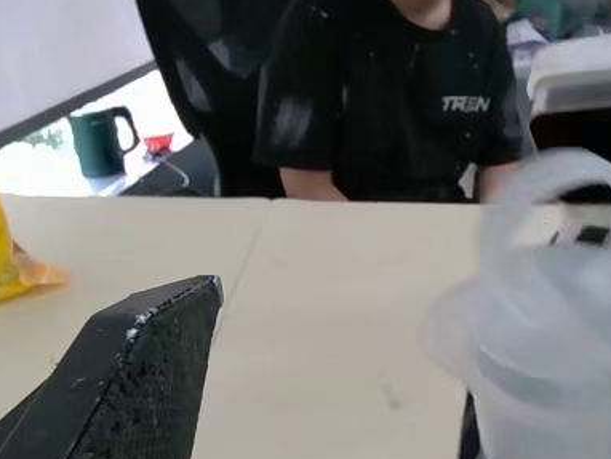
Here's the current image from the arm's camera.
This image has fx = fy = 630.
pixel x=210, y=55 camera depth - 46 inches
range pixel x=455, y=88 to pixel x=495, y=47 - 4 inches
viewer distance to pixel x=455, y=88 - 39 inches
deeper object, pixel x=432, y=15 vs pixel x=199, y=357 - pixel x=432, y=15
